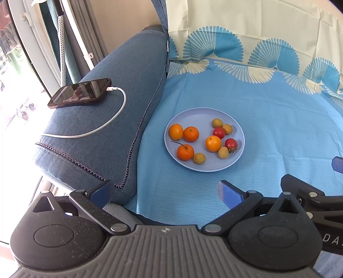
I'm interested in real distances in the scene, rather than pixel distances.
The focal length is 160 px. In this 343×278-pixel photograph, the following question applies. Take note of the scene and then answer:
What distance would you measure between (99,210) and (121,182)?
0.233 meters

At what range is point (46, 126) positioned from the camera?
0.852ft

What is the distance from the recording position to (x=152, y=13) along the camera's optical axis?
65.3cm

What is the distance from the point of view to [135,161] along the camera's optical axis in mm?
351

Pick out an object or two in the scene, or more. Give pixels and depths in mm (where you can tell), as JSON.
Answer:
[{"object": "thin stem", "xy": [179, 143]}, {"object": "phone", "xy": [80, 93], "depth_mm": 296}, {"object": "pale blue plate", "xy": [193, 113], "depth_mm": 436}, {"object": "denim armrest", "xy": [128, 70], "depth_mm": 385}]

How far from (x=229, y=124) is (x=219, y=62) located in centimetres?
36.4

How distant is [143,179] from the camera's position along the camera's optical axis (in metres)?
0.323

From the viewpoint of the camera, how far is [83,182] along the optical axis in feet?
0.754

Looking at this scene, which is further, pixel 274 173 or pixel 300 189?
pixel 274 173

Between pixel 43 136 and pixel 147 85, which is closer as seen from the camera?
pixel 43 136

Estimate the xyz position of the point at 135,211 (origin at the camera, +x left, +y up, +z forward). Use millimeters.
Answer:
(63, -137, 294)

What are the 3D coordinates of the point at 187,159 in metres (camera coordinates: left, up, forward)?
(-0.044, -0.035, 0.352)

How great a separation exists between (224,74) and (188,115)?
0.964 feet

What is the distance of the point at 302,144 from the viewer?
0.344m

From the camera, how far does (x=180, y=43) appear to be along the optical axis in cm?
57.0

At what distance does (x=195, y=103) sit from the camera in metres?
0.482

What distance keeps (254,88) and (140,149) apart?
0.466 meters

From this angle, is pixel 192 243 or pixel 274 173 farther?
pixel 274 173
